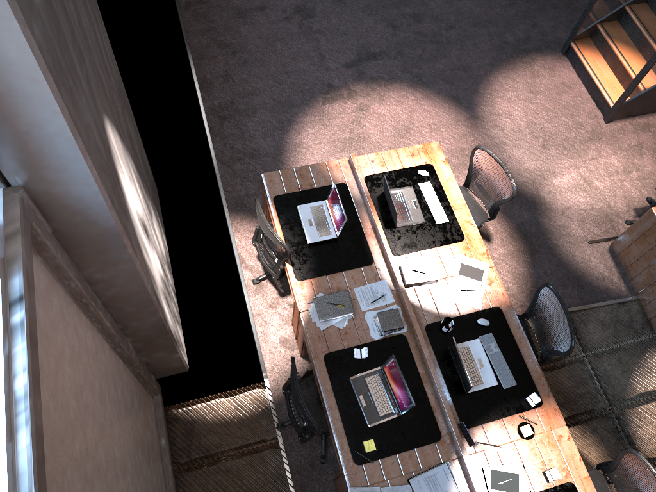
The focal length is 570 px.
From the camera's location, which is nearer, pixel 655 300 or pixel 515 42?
pixel 655 300

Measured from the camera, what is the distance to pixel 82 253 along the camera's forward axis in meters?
2.75

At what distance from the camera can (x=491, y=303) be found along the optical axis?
473 cm

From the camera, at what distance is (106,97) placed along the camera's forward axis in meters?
3.11

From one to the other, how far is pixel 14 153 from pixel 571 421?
4883mm

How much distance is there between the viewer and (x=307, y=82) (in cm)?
664

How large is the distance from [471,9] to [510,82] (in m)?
1.30

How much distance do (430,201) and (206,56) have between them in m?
3.37

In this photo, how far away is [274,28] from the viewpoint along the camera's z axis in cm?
700

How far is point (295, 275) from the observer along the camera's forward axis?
4.68 meters

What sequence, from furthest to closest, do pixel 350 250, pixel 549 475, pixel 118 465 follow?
1. pixel 350 250
2. pixel 549 475
3. pixel 118 465

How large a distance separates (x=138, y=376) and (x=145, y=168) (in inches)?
66.4

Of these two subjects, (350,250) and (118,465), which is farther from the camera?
(350,250)

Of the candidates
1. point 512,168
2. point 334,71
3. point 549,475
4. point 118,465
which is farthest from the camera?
point 334,71

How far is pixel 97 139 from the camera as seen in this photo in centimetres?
250

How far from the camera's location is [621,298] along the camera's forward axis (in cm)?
568

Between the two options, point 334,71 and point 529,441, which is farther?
point 334,71

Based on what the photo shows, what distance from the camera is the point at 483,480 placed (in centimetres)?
408

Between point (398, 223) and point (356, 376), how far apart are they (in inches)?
55.8

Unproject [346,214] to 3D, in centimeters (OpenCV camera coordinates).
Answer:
(16, -28, 500)

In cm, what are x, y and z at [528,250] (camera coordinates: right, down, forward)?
(206, 4, 585)

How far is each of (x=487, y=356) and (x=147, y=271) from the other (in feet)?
8.87

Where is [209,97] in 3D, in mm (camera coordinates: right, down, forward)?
(-1341, -1681, 6411)
